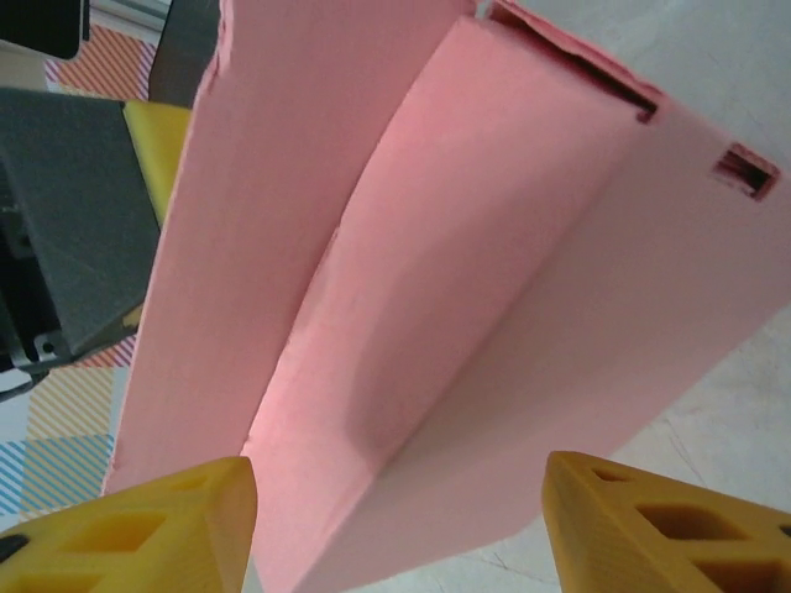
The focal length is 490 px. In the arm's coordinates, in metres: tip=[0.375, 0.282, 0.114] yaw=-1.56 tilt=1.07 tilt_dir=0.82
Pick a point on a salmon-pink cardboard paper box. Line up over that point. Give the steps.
Salmon-pink cardboard paper box: pixel (457, 250)
Where the gripper would land: (411, 479)
Error right in the image: about 0.025 m
Error up in the image: about 0.039 m
Image right, in the arm's axes = (cos(yaw), sin(yaw)) = (cos(-1.56), sin(-1.56)) = (0.011, -1.000)
Image up, in the arm's axes = (-sin(yaw), cos(yaw)) = (1.000, 0.011)
Move = error right * image right + error up * image up = 0.025 * (0.011, -1.000) + 0.039 * (1.000, 0.011) = (0.039, -0.025) m
Target = tip + move = (0.375, 0.282) + (0.039, -0.025) = (0.414, 0.257) m
Distance to move = sqrt(0.039^2 + (-0.025)^2) = 0.046 m
Lined up already (within 0.02 m)? 0.046 >= 0.02, so no
